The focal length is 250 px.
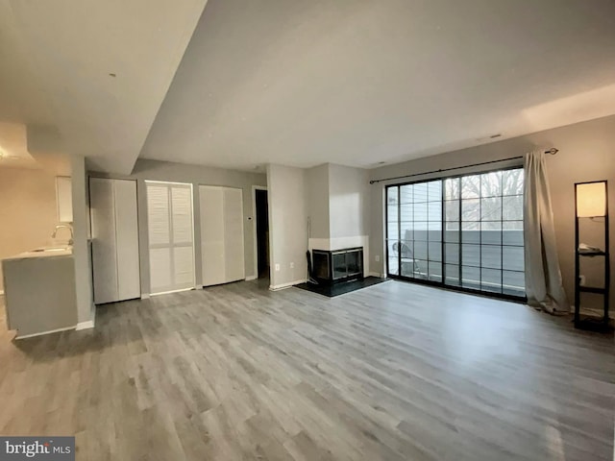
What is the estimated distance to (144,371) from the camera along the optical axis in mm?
2260

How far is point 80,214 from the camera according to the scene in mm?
3229

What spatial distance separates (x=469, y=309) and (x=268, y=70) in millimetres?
3923

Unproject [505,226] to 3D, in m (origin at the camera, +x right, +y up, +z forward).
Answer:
(3.37, 0.07, 4.26)

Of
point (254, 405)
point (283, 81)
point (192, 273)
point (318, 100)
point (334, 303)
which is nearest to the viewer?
point (254, 405)

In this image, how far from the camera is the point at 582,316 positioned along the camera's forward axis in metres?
3.27

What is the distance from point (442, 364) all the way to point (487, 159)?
3.54 meters

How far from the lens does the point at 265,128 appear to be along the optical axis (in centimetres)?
323

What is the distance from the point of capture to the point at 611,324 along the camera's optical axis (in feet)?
9.94

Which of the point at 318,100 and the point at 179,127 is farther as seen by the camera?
the point at 179,127

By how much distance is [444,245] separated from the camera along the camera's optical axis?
4.90 metres

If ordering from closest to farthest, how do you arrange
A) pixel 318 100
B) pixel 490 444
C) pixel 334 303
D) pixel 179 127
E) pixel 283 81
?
1. pixel 490 444
2. pixel 283 81
3. pixel 318 100
4. pixel 179 127
5. pixel 334 303

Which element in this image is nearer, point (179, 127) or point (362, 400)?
point (362, 400)

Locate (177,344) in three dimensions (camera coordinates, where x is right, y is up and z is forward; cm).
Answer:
(-145, -126, 278)

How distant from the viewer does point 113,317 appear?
11.9 feet

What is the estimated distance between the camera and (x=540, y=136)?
3.67 meters

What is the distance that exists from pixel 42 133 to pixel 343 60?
10.7 ft

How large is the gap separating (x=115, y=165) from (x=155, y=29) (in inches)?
135

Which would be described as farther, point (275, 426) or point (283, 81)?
point (283, 81)

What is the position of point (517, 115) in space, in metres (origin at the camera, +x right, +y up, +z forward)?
(2.55, 1.40, 3.04)

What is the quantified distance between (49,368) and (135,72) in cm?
275

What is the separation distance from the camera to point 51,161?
359cm

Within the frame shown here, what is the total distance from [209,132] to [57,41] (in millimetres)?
2058
